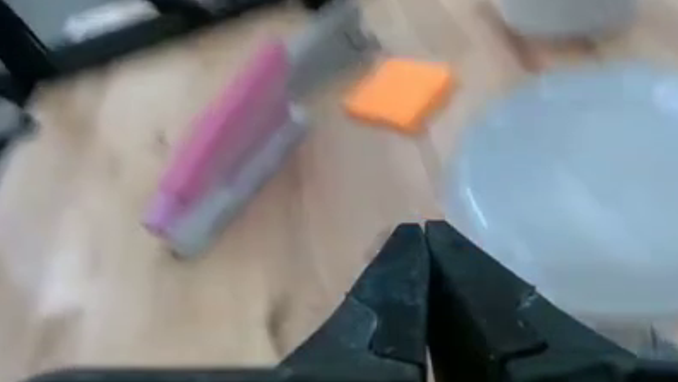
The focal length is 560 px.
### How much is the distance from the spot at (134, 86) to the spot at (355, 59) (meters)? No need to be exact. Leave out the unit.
0.27

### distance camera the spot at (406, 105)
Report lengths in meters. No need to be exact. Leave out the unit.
0.46

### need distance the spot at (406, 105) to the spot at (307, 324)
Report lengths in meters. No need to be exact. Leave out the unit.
0.20

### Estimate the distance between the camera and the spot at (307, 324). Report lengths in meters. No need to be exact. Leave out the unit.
0.35

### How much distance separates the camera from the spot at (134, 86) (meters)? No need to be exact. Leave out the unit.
0.64

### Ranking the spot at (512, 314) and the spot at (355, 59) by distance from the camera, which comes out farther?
spot at (355, 59)

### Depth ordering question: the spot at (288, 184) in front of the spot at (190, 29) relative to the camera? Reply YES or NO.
YES

